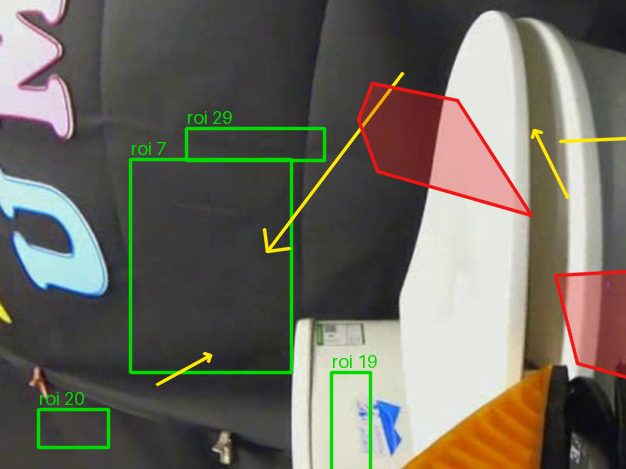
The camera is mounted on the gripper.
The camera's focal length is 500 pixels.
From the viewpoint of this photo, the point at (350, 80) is 56.3 cm away.
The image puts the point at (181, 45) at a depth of 58.8 cm.
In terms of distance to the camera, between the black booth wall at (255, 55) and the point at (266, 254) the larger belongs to the point at (266, 254).
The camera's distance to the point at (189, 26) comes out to 57.3 cm.
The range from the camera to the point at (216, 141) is 65.1 cm.
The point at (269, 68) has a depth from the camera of 58.3 cm.
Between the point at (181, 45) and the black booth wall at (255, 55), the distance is 11.1 cm.
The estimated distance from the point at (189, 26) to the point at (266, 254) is 36.9 cm.
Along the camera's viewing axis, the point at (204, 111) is 63.1 cm out.
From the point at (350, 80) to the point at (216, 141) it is 20.9 cm.
